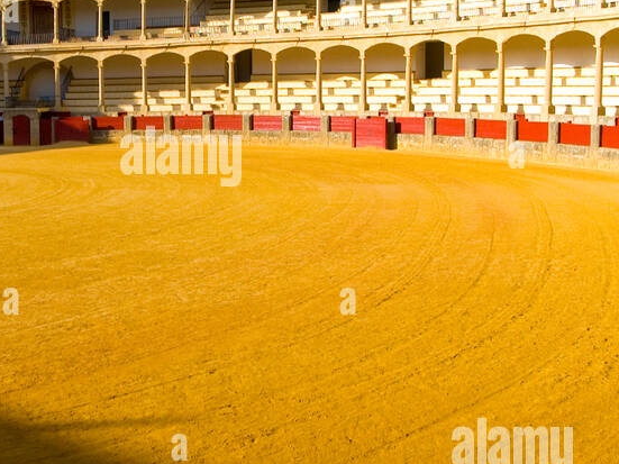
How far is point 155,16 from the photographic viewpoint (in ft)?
139

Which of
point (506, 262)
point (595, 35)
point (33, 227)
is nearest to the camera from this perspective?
point (506, 262)

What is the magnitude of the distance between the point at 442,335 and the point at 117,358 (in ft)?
9.32

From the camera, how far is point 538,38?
33.3 m

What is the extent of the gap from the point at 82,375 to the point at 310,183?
13119mm

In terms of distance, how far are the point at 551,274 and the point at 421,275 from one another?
4.69 feet

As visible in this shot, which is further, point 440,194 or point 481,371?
point 440,194

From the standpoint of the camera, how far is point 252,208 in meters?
15.6

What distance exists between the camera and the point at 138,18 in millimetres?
42370

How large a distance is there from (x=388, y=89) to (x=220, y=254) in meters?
26.4

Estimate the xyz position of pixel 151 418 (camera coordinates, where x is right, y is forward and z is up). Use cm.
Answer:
(-109, 594, -128)

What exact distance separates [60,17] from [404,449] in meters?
40.3

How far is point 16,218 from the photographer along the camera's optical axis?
46.6 feet

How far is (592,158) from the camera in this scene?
23.2 metres

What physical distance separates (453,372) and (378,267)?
12.0ft

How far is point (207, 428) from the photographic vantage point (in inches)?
228

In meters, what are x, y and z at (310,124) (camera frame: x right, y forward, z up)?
(-0.01, 32.60, 3.99)

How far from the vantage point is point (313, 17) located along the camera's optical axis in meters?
39.3

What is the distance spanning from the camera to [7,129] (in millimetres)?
33538

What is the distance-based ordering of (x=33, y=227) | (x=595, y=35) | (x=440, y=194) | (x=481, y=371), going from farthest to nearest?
(x=595, y=35) → (x=440, y=194) → (x=33, y=227) → (x=481, y=371)

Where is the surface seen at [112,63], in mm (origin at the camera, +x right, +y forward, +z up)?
(-9604, 41844, 8261)

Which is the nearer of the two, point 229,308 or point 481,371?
point 481,371
